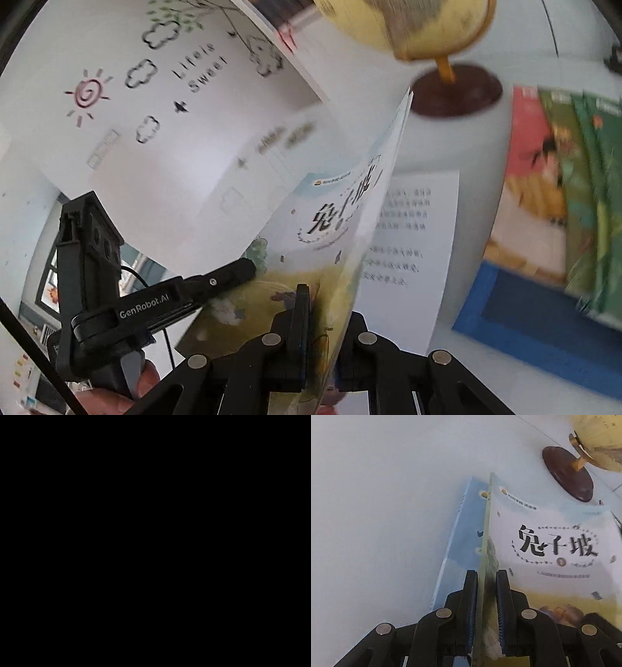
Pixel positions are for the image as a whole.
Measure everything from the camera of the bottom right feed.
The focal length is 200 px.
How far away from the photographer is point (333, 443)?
16.2cm

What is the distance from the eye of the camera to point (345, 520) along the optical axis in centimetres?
14.1

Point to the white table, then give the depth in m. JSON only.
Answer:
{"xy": [329, 489], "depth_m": 0.144}

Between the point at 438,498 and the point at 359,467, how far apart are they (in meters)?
0.089

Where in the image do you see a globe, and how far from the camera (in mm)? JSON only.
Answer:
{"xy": [621, 419], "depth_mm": 153}

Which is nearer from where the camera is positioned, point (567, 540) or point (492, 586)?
point (492, 586)

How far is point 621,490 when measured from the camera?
0.425 meters

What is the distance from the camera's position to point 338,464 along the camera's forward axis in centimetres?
15.7

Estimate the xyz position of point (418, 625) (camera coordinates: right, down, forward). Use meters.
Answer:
(-0.020, 0.035, 0.073)

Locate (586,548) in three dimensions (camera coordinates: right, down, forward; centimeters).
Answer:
(12.9, 1.0, 18.3)

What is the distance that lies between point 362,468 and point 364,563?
0.320 ft

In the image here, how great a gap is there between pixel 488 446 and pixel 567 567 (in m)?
0.202

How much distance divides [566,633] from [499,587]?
0.143 feet

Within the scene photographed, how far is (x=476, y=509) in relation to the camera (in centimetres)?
18.9

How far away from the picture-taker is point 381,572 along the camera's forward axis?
13.8 centimetres

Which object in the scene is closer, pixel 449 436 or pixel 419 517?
pixel 419 517

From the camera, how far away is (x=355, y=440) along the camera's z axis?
0.576 ft

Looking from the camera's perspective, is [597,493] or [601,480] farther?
[601,480]

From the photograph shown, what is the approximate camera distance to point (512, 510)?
0.191 m
